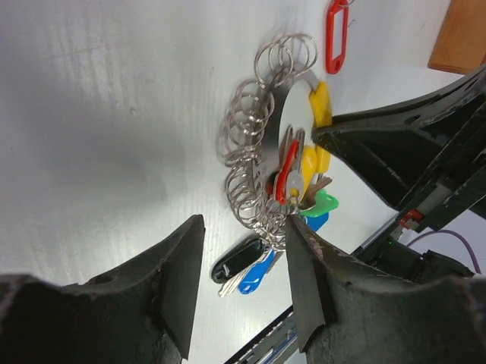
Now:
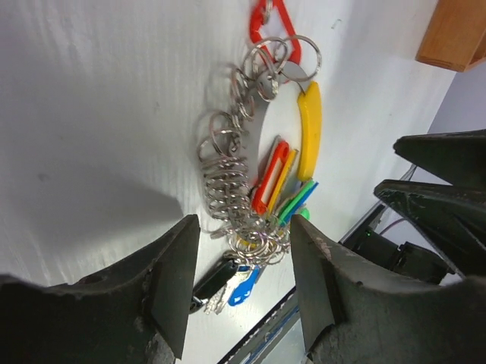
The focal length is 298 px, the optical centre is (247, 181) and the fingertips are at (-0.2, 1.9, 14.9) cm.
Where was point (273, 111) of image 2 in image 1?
[289, 106]
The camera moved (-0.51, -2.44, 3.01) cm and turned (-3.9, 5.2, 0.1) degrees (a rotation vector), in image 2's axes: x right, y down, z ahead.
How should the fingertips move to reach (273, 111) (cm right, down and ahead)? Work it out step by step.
Same point in image 1: (289, 106)
Lens distortion: small
Without the rotation = (289, 106) rotated by (3.9, -5.2, -0.1) degrees = (262, 85)
Parallax in y = 85 - 111 = -26 px
Pixels from centre = 85 - 181 = -96 px
Depth = (focal length * move down - pixels from centre * move ahead) / parallax = (298 * (-2.44) - (-96) * 3.01) / (-26) = (-727.12 - (-288.96)) / (-26) = -438.16 / (-26) = 16.9 cm
Right of the camera = (x - centre x) * depth / focal length = (273 - 247) * 16.9 / 298 = 1.5 cm
Down from the camera = (y - centre y) * depth / focal length = (111 - 181) * 16.9 / 298 = -4.0 cm
Offset = (right, down, depth) - fingertips = (1.5, -4.0, 16.9) - (-0.2, 1.9, 14.9) = (1.7, -5.9, 2.0) cm
Between the fingers? no
